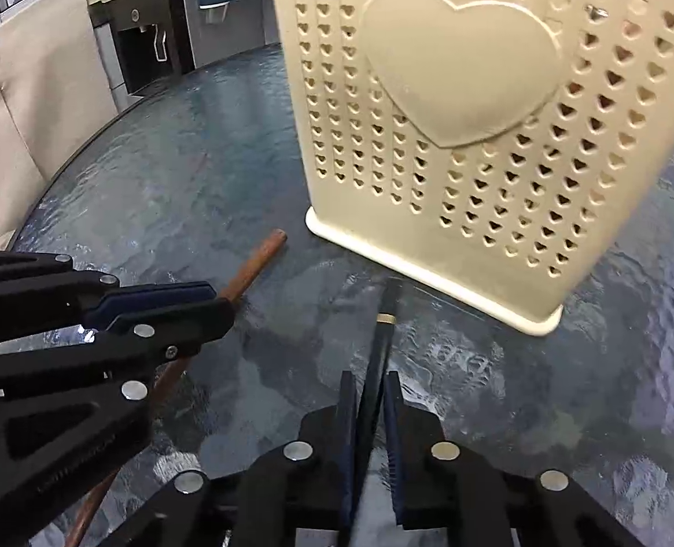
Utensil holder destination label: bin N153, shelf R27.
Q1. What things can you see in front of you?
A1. I can see a cream container, a black stick, a brown stick, a dark round table and black gripper parts.

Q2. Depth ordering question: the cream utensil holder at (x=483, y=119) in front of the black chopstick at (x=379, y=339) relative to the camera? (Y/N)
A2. Y

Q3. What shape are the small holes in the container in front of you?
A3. The small holes are shaped like hearts.

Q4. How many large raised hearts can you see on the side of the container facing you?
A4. One

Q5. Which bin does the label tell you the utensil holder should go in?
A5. Bin N153

